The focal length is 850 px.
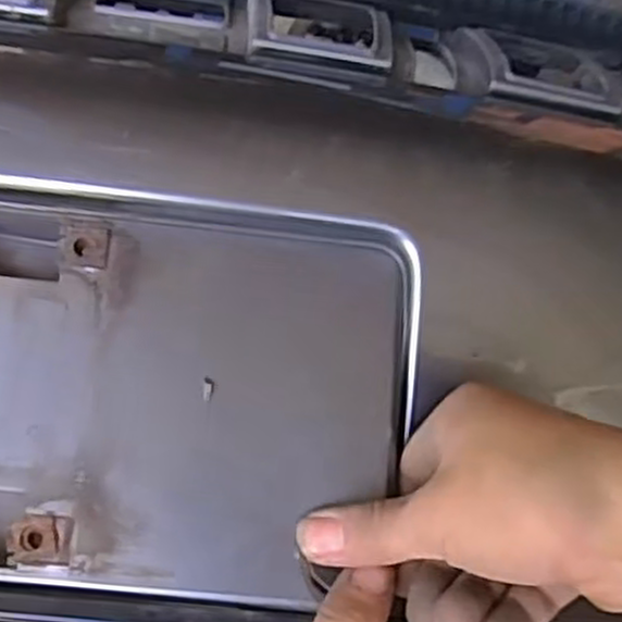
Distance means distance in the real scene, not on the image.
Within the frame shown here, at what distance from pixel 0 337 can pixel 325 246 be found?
13.6 cm

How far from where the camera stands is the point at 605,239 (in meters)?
0.720

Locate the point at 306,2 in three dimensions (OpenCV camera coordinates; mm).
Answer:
(-4, -172, 472)

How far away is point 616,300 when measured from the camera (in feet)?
2.359

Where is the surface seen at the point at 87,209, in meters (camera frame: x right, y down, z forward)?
(-0.092, -0.042, 0.342)

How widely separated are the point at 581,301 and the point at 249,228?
18.52 inches

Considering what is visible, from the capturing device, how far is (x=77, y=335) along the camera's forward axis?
1.090 ft

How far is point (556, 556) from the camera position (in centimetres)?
26.0

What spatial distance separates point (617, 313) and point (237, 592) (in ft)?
1.625

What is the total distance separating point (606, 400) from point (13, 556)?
54.9 cm

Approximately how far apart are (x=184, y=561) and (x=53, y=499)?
5.5 cm

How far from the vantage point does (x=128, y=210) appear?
1.127 feet

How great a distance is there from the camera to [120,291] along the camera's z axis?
338 mm

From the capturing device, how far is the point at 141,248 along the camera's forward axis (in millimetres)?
342

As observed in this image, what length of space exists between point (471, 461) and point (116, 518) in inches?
5.34

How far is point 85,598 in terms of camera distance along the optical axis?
0.310 meters

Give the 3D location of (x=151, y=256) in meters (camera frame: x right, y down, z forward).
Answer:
(-0.065, -0.022, 0.342)

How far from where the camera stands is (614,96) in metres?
0.440
